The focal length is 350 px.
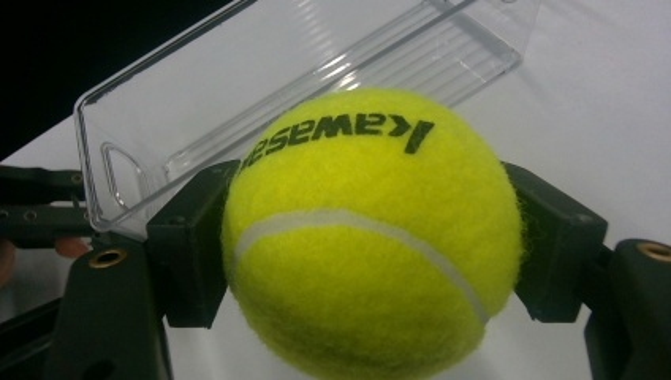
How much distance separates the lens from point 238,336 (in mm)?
194

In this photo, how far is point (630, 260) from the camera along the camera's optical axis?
0.063 meters

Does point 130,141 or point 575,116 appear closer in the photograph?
point 575,116

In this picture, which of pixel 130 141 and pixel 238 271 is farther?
pixel 130 141

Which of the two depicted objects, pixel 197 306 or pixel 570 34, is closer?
pixel 197 306

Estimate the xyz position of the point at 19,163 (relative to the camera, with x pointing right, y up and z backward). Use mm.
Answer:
(-283, 23, -307)

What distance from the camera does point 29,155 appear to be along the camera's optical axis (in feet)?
1.013

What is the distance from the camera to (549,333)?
157 millimetres

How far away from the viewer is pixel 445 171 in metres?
0.063

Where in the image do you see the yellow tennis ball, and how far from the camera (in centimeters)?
(372, 238), 5.9 centimeters

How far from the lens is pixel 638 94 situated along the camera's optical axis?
195 mm

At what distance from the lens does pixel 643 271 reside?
61 mm

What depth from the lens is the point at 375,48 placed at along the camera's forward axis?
0.857 ft

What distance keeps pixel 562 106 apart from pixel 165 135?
0.284 meters

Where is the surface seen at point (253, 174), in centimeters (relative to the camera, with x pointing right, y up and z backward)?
(-1.7, 0.3, -7.1)

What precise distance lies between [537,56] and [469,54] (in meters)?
0.042

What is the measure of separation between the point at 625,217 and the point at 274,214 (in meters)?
0.188

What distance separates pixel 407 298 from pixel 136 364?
1.69 inches
